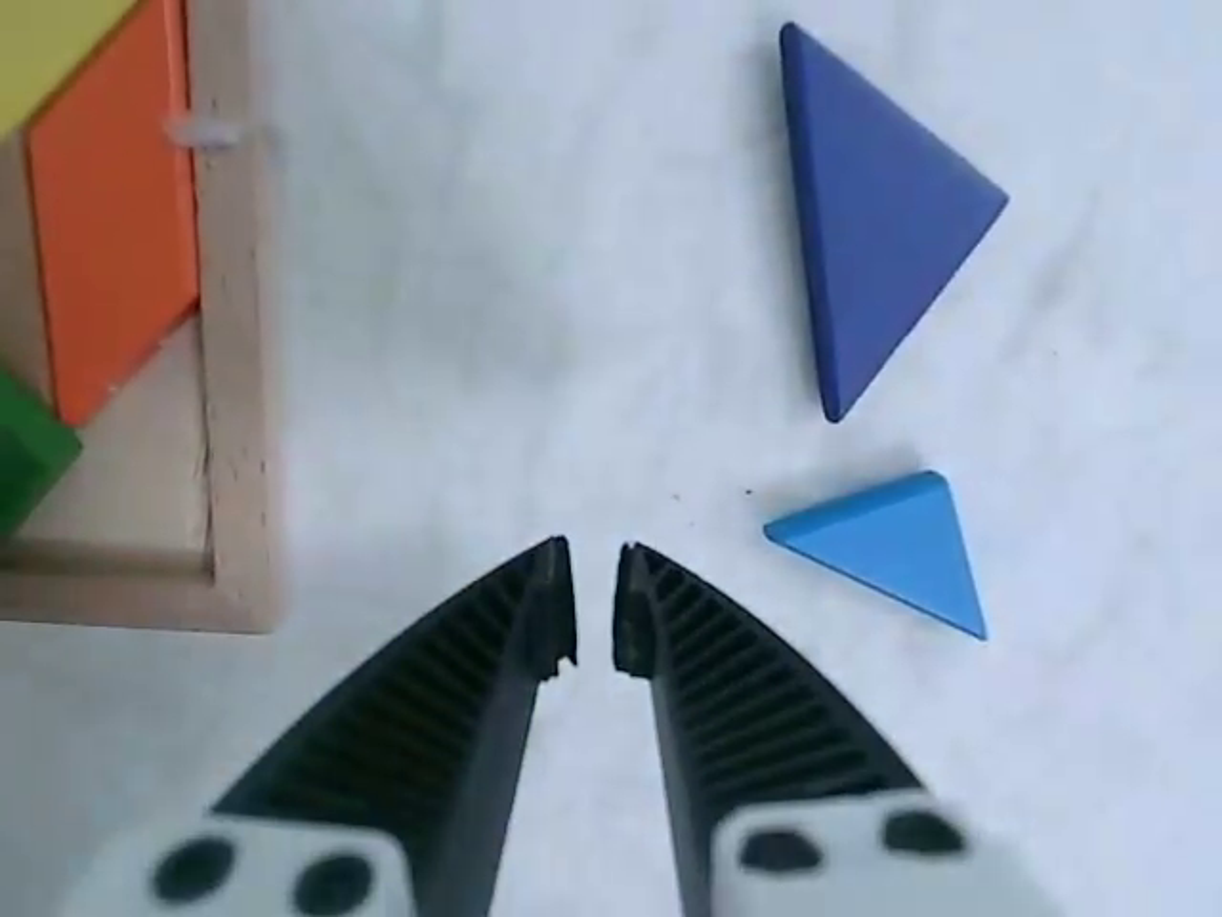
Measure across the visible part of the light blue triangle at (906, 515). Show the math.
True size ≈ 2.4 cm
Edges: (872, 588), (928, 470)
Apparent size = √((928 − 872)² + (588 − 470)²) = 131 px
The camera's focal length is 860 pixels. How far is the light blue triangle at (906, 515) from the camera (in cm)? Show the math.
Distance from the camera = focal length × true size ÷ apparent size = 860 × 2.4 ÷ 131 = 15.8 cm
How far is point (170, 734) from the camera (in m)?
0.175
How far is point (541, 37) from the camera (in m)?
0.146
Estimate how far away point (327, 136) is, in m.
0.149
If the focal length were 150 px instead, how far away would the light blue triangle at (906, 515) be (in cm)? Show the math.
Distance from the camera = focal length × true size ÷ apparent size = 150 × 2.4 ÷ 131 = 2.7 cm
